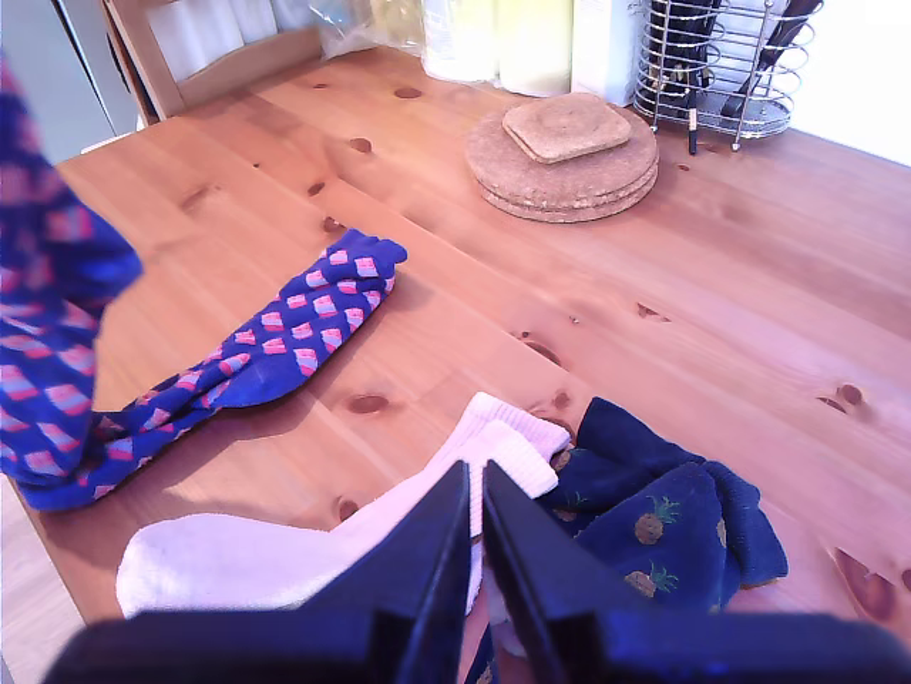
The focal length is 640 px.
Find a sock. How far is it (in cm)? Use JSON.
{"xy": [194, 562], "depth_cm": 28.0}
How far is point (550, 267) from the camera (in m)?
0.543
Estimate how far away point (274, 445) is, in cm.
42.9
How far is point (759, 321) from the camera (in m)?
0.483
